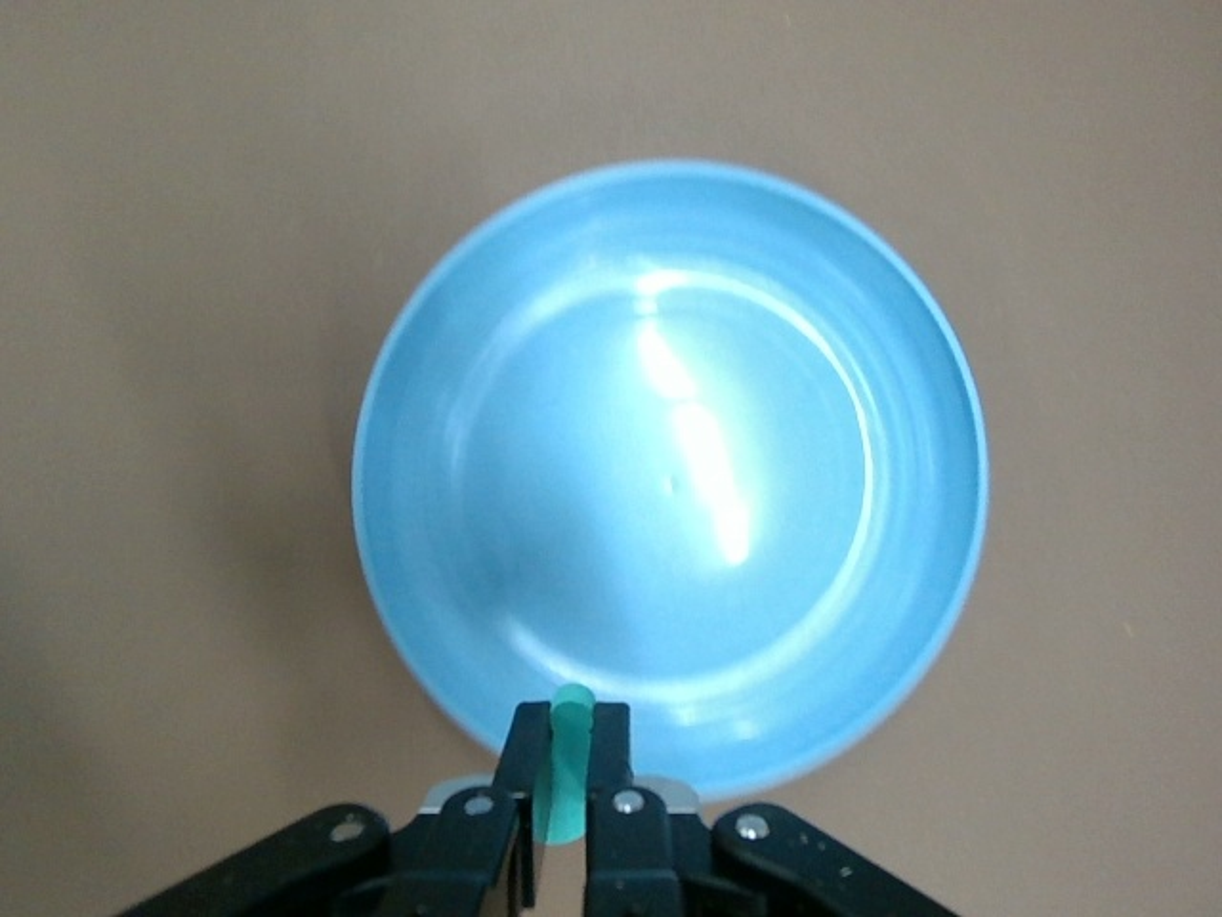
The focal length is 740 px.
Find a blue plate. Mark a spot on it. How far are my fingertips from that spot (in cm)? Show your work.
Where the fingertips would meet: at (570, 746), depth ≈ 16.4 cm
Blue plate: at (673, 472), depth ≈ 25.1 cm
Forward = object depth − fingertip depth = 25.1 − 16.4 = 8.7 cm
Right of the fingertips ≈ 2.9 cm
Down from the fingertips ≈ -6.0 cm
Total distance = √(forward² + right² + down²) = √(8.7² + 2.9² + (-6.0)²) = 11.0 cm
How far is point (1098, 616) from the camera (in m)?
0.27
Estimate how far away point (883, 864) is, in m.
0.27
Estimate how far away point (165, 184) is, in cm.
23.5
